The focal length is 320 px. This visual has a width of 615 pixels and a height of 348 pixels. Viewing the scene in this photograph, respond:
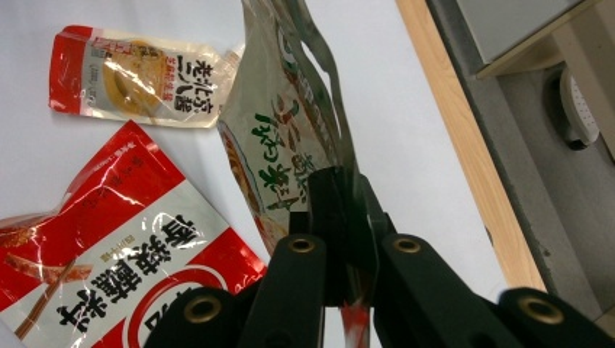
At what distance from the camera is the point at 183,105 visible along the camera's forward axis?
0.966 feet

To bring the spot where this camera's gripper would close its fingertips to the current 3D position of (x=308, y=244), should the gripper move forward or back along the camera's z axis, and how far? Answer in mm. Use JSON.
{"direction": "back", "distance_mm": 39}

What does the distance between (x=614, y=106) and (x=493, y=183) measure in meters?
0.98

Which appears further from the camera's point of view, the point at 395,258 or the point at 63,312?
the point at 63,312

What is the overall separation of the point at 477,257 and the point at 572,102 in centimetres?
154.1

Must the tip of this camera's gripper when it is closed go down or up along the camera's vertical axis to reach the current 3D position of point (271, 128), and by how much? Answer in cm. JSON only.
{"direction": "up", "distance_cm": 2.9}

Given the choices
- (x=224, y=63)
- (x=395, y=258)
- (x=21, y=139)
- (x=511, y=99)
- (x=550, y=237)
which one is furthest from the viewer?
(x=511, y=99)

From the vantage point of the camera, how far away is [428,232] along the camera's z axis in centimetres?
36.3

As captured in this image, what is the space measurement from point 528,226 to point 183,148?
4.730 ft

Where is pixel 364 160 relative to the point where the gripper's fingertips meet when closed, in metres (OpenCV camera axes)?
(0.058, -0.025, 0.247)

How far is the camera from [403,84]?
1.356ft

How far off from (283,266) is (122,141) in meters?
0.25

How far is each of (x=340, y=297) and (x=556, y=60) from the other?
6.436ft

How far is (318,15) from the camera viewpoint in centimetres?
39.5

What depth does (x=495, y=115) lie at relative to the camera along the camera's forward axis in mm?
1397

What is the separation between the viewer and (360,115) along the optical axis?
0.38 meters

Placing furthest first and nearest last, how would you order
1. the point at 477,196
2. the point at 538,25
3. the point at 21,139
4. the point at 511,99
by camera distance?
the point at 511,99, the point at 538,25, the point at 477,196, the point at 21,139

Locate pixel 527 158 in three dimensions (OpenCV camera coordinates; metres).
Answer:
(0.983, -0.071, 1.389)

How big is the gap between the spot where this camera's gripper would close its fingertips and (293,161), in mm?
28

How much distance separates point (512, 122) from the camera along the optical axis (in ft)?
4.67

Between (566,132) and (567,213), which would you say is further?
(566,132)

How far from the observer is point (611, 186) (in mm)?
1545

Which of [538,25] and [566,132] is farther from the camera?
[566,132]

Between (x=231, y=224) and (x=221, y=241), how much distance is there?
18 millimetres

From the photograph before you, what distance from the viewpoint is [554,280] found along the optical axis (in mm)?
1247

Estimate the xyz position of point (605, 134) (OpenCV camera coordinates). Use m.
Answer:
(1.025, -0.139, 1.071)

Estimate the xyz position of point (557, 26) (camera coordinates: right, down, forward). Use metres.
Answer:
(0.897, -0.528, 1.114)
